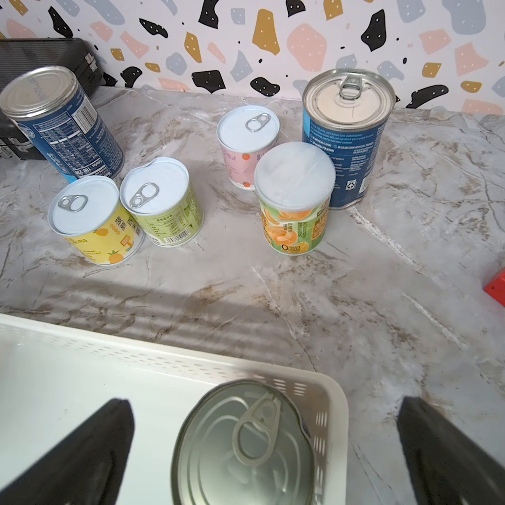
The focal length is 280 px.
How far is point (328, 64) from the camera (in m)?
0.424
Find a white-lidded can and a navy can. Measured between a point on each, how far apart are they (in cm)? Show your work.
White-lidded can: pixel (156, 193), depth: about 29.9 cm
Navy can: pixel (44, 102), depth: about 30.9 cm
Difference in the image plane: about 15.8 cm
Depth difference = 30.9 - 29.9 = 1.0 cm
Straight-line distance = sqrt(difference in the image plane^2 + depth difference^2) = sqrt(15.8^2 + 1.0^2) = 15.8 cm
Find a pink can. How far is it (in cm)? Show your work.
Pixel: (249, 125)
Edges: (229, 172), (258, 106)
Apparent size = sqrt((258 - 229)^2 + (172 - 106)^2) = 72 px
Physical size: about 8.5 cm
Distance = focal length * physical size / apparent size = 280 * 8.5 / 72 = 33.1 cm
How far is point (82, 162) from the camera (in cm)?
36.2
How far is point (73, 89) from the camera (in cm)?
31.9
